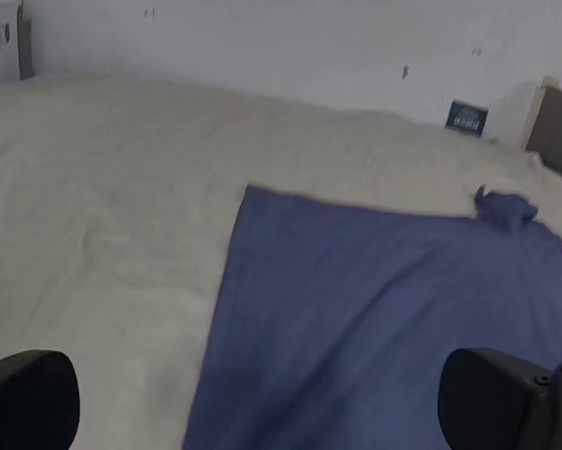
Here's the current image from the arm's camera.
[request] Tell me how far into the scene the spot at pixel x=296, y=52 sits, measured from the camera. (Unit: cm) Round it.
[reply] 105 cm or so.
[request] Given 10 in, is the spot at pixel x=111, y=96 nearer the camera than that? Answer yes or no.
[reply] no
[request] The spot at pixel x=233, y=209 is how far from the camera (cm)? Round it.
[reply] Somewhere near 48 cm.
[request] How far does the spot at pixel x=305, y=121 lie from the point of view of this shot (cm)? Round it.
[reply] Maybe 87 cm.
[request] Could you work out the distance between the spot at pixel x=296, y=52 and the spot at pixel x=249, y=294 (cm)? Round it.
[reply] About 97 cm, straight-line.
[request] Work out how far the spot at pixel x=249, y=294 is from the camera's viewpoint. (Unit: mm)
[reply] That's 356 mm.
